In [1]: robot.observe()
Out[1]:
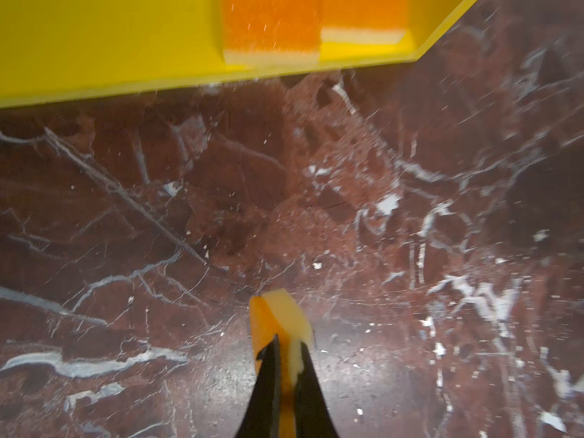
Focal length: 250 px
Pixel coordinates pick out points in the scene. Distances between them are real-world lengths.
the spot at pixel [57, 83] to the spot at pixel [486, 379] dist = 0.396 metres
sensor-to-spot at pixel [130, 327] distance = 0.172 metres
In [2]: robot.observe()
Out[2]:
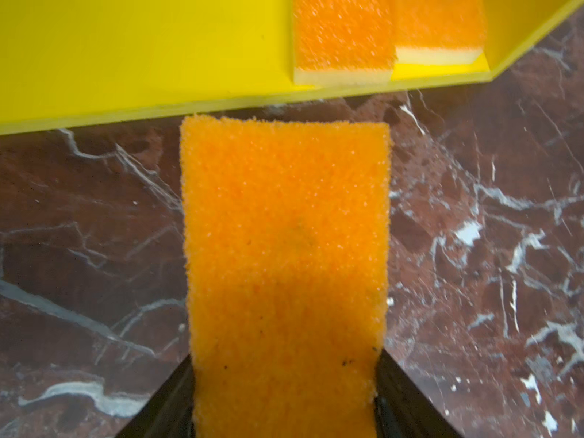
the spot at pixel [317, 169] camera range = 0.073 metres
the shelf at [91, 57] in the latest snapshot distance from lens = 0.170 metres
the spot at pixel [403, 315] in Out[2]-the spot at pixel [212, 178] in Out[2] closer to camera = the spot at pixel [212, 178] in Out[2]
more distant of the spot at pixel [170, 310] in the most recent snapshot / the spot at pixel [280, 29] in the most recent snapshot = the spot at pixel [280, 29] in the most recent snapshot
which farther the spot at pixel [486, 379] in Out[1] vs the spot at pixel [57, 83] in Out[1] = the spot at pixel [486, 379] in Out[1]
